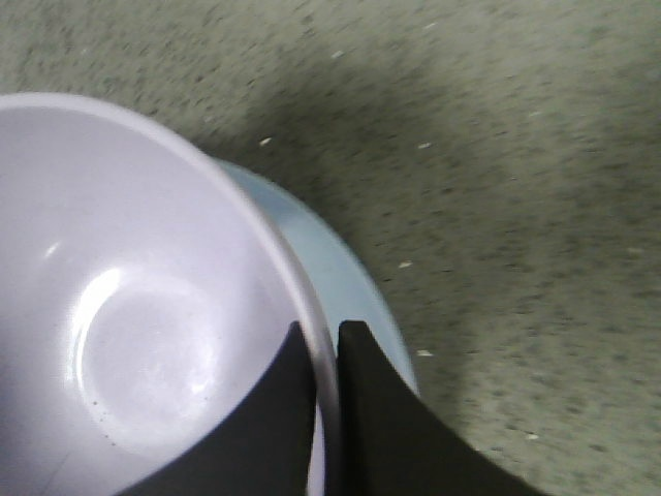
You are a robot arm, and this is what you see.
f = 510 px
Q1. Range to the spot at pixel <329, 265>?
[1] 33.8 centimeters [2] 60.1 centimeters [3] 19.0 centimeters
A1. [3] 19.0 centimeters

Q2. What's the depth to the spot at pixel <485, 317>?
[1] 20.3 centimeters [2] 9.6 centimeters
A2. [1] 20.3 centimeters

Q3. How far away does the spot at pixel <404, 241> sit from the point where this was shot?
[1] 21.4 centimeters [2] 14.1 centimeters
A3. [1] 21.4 centimeters

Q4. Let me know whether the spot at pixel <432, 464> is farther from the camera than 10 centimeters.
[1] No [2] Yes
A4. [1] No

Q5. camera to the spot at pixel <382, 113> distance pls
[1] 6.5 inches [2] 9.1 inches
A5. [2] 9.1 inches

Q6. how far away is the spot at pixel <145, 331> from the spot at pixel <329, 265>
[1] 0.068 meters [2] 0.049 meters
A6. [1] 0.068 meters

